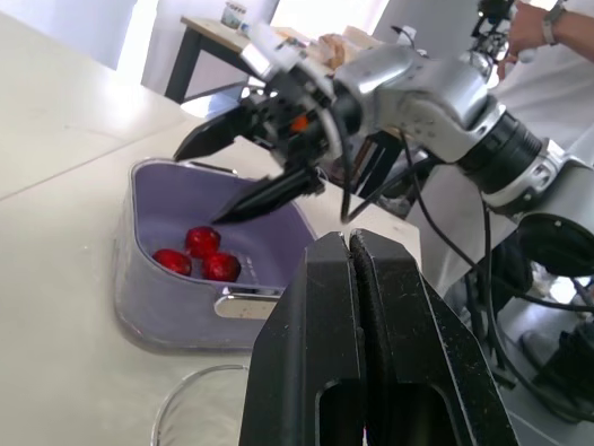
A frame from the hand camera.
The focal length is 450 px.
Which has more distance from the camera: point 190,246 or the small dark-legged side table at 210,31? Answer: When the small dark-legged side table at 210,31 and point 190,246 are compared by camera distance, the farther is the small dark-legged side table at 210,31.
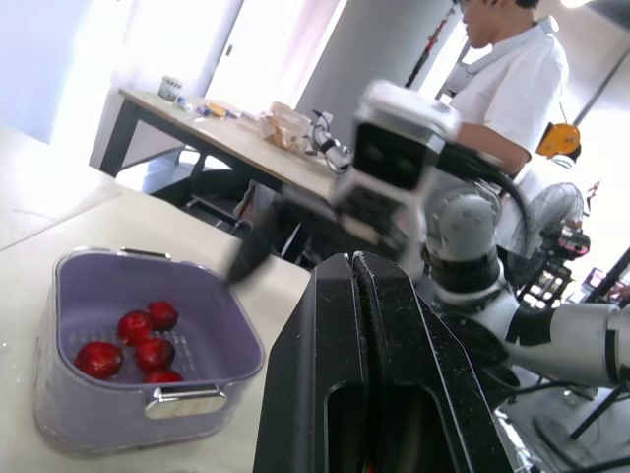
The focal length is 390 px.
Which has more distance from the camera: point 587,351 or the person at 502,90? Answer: When the person at 502,90 and point 587,351 are compared by camera distance, the farther is the person at 502,90.
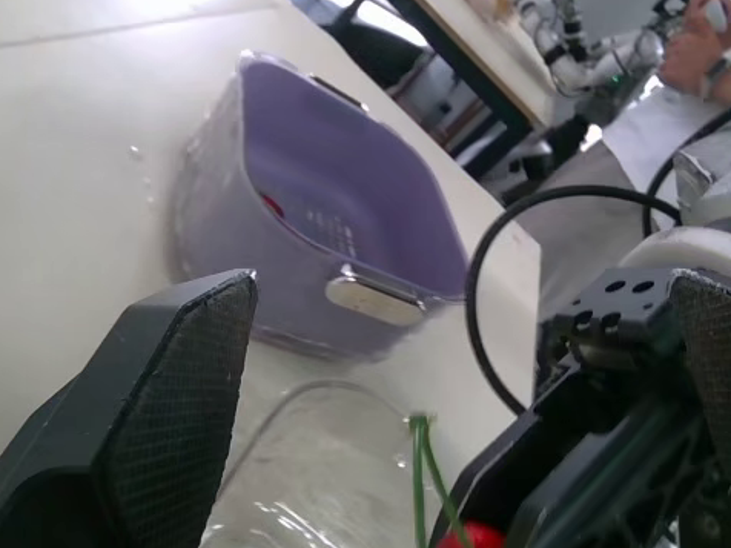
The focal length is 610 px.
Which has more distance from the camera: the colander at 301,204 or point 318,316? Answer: When point 318,316 and the colander at 301,204 are compared by camera distance, the farther is the colander at 301,204.
